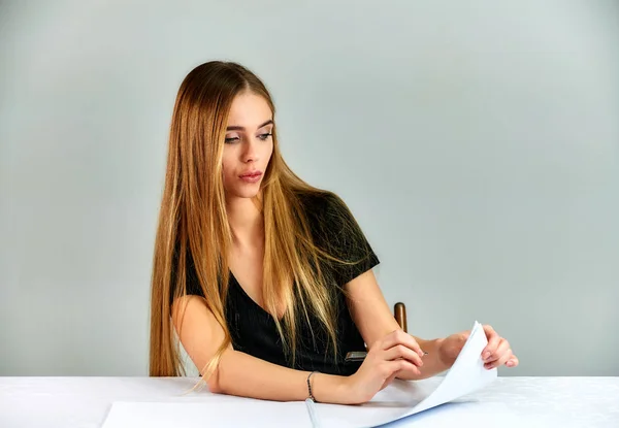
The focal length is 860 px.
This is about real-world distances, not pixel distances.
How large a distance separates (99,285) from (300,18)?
122 centimetres

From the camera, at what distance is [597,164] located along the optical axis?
10.5 feet

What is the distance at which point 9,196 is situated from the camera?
10.3ft

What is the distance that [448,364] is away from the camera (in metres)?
1.63

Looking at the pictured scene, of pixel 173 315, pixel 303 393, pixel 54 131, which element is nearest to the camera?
pixel 303 393

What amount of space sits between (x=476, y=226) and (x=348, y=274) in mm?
1436

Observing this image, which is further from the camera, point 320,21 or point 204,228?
point 320,21

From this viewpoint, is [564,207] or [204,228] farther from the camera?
[564,207]

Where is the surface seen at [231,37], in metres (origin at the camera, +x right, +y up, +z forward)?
(-0.28, 0.64, 3.13)

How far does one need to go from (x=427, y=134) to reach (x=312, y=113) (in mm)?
436

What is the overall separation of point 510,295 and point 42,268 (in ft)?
5.73

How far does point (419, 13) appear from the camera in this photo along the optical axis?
3.18 m

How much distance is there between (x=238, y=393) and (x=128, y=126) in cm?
176

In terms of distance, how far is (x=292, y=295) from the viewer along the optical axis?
1.88m

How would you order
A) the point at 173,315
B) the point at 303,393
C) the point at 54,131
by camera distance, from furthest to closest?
the point at 54,131
the point at 173,315
the point at 303,393

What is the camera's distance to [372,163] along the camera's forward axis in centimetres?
321

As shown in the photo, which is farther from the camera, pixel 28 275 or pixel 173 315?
pixel 28 275

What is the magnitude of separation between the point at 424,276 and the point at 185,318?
5.45ft

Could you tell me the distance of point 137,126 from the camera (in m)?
3.11

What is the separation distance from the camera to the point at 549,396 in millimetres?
1481

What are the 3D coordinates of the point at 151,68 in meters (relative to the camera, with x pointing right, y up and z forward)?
(-0.57, 0.52, 3.12)

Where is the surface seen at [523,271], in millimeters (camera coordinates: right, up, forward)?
(809, -218, 3264)

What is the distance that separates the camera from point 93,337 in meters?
3.19
